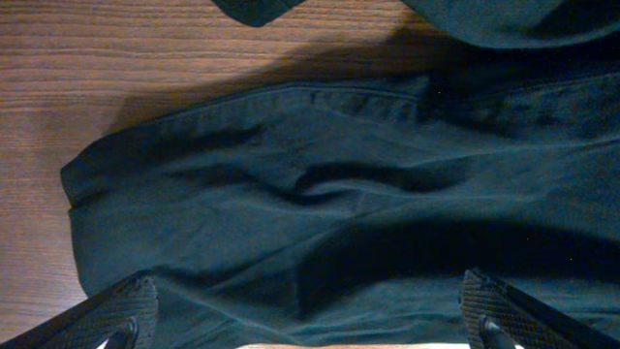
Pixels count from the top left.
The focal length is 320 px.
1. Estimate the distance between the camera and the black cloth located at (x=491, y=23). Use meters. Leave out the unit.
0.167
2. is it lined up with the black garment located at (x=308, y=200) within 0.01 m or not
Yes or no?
no
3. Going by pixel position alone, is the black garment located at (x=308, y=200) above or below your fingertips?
above
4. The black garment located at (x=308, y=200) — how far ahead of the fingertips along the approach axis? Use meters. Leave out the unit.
0.103
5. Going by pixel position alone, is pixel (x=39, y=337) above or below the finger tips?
below
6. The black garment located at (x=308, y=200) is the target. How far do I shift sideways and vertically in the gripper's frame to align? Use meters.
left by 0.001, down by 0.031
